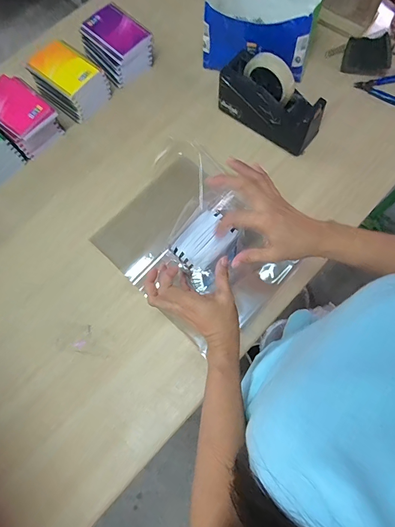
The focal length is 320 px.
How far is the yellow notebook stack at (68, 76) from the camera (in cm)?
67.0
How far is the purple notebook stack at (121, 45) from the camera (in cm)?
69.9
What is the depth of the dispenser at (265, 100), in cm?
61.9
